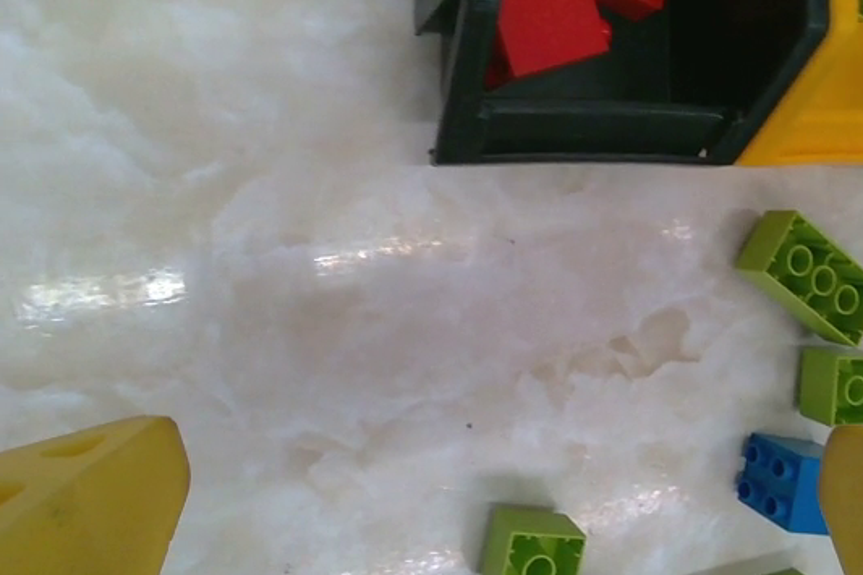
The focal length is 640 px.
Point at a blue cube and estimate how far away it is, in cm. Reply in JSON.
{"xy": [776, 488], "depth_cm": 27.1}
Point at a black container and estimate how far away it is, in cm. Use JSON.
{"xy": [690, 80], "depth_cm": 25.7}
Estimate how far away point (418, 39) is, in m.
0.242
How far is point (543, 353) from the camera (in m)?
0.260
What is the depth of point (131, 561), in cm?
8.3
